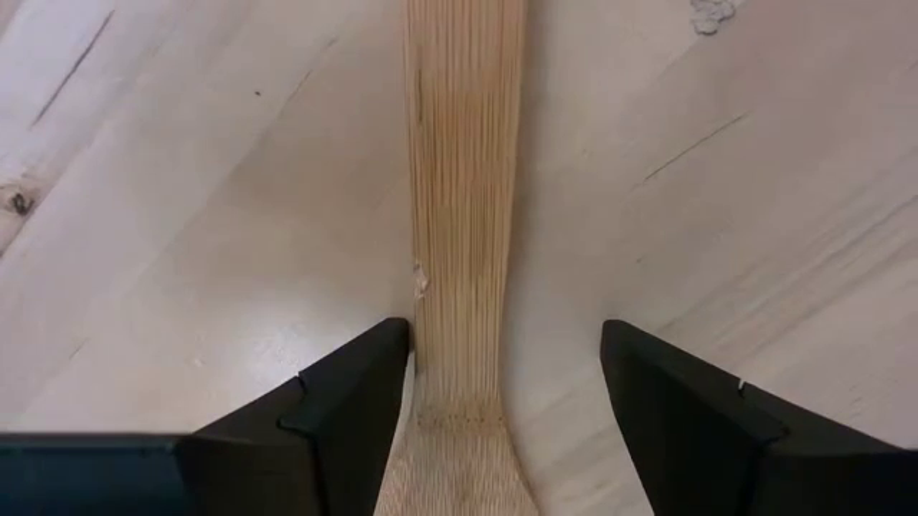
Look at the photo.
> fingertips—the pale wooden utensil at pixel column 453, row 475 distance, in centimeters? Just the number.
3.8
